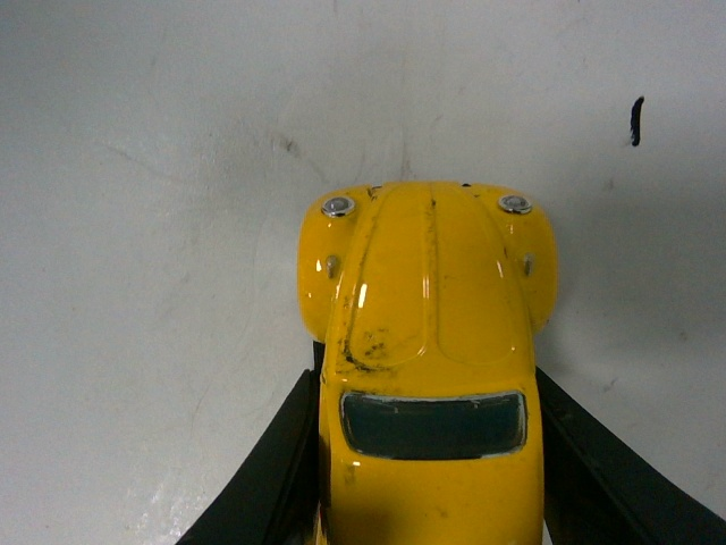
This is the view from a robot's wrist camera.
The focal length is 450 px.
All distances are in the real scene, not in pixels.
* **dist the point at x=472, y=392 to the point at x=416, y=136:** 5.6cm
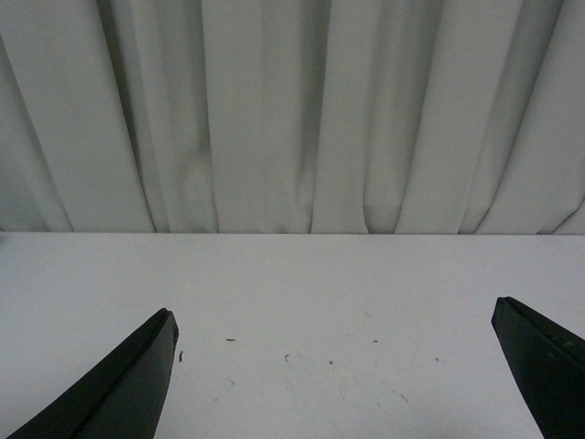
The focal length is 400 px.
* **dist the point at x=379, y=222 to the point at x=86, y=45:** 45.4cm
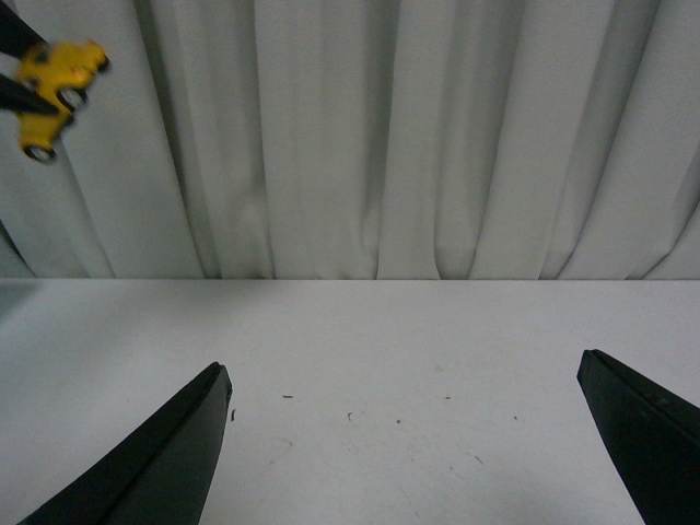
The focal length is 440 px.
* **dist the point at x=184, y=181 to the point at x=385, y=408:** 37.0cm
